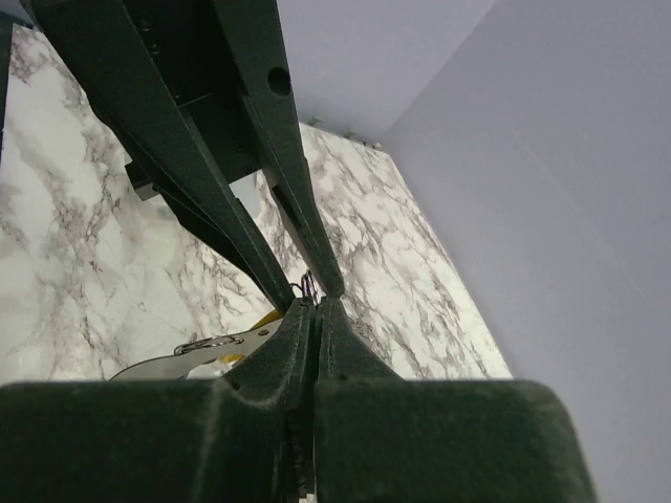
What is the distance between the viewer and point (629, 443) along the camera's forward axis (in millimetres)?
586

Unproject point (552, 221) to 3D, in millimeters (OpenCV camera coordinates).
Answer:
(360, -55, 690)

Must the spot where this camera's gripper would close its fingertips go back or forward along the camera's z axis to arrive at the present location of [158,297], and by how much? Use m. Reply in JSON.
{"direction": "forward", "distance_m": 0.255}

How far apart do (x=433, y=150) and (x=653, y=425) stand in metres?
0.611

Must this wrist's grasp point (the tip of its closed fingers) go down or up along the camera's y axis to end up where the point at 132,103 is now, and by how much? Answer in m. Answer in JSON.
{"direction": "up", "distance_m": 0.063}

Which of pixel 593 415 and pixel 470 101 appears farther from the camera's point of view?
pixel 470 101

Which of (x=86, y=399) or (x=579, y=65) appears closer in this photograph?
(x=86, y=399)

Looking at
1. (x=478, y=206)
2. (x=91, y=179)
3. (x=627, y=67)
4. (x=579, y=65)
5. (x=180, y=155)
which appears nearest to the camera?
(x=180, y=155)

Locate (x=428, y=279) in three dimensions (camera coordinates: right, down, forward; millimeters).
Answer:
(158, 44, 728)

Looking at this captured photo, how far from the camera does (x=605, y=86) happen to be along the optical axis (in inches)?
25.16

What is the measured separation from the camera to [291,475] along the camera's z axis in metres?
0.063

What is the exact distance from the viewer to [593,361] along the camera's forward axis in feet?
2.060

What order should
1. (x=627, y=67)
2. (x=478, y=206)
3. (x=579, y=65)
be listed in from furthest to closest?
1. (x=478, y=206)
2. (x=579, y=65)
3. (x=627, y=67)

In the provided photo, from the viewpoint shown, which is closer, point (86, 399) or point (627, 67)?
point (86, 399)

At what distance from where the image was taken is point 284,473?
5.9 cm

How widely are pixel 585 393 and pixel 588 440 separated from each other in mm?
70

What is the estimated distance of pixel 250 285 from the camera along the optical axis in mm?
480

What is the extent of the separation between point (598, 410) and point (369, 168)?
58.5 centimetres

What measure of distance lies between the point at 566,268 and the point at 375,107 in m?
0.516

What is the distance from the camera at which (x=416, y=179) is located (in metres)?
0.916

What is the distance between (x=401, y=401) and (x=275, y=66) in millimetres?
128

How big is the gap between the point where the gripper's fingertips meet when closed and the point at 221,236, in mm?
57

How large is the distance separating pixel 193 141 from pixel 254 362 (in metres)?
0.077

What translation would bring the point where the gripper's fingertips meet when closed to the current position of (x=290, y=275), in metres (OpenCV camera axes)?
(-0.056, 0.007, 0.383)

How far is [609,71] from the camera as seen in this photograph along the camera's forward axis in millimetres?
635

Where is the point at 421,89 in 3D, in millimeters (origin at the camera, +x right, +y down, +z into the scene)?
(186, -369, 915)

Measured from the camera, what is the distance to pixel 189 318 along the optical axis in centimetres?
40.9
